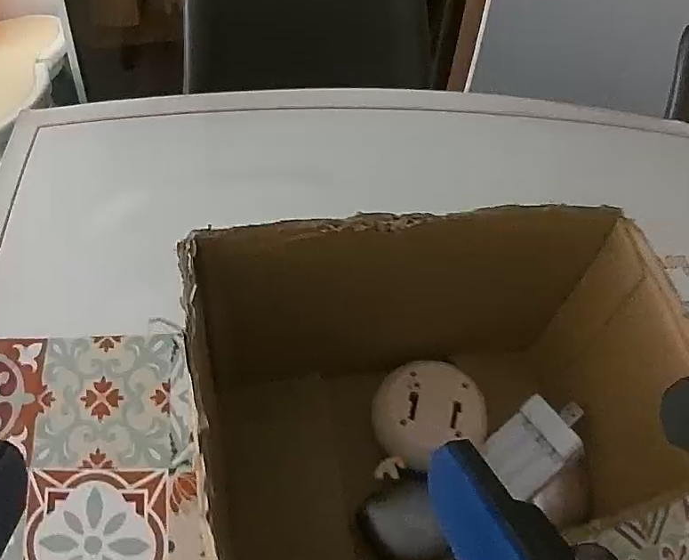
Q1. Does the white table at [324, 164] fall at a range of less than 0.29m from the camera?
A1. no

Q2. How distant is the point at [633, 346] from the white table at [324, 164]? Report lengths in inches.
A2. Somewhere around 12in.

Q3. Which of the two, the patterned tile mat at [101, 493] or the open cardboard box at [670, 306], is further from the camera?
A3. I'd go with the patterned tile mat.

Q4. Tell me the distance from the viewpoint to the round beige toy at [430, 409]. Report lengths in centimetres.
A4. The round beige toy at [430, 409] sits about 31cm away.

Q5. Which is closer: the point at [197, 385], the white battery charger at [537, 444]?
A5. Going with the point at [197, 385].

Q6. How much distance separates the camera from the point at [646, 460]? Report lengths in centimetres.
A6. The point at [646, 460] sits about 26cm away.

